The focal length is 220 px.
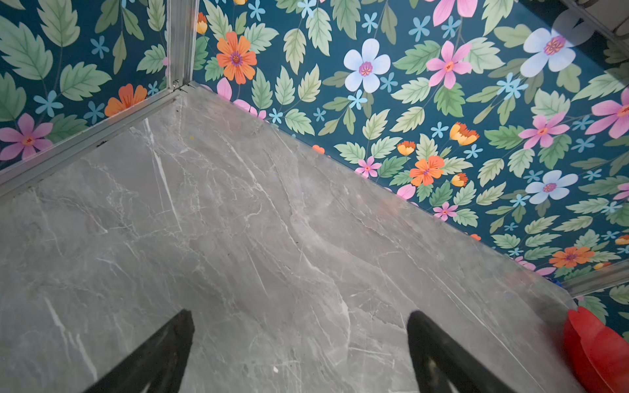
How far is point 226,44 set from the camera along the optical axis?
17.75 inches

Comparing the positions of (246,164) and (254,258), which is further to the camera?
(246,164)

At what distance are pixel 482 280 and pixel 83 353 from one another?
647 millimetres

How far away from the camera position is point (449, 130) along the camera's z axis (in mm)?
472

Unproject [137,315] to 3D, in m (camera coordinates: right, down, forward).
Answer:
(-0.151, 0.100, 0.202)

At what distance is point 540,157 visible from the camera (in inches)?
18.54

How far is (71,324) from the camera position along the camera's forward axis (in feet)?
0.591

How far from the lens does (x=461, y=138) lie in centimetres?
47.7

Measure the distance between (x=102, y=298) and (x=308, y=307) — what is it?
0.207 meters

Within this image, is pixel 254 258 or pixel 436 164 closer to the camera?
pixel 254 258

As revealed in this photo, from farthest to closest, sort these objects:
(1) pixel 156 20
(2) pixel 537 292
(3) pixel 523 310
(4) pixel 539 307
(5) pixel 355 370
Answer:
(2) pixel 537 292 > (4) pixel 539 307 > (3) pixel 523 310 > (1) pixel 156 20 > (5) pixel 355 370

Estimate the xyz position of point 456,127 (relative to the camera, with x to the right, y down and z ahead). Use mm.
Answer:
(328, -142, 466)

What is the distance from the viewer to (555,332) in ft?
1.564

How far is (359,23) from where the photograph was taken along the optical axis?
393 mm

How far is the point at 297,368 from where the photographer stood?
230 millimetres

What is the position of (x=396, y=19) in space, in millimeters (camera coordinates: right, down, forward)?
(164, -291, 381)

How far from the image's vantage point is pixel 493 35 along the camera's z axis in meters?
0.371

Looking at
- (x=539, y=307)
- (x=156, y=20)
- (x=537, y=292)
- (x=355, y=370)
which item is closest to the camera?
(x=355, y=370)

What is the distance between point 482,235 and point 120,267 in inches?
31.23

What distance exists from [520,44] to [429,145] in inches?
7.85

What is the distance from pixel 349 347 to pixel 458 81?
1.553 feet

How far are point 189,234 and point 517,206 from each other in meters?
0.728
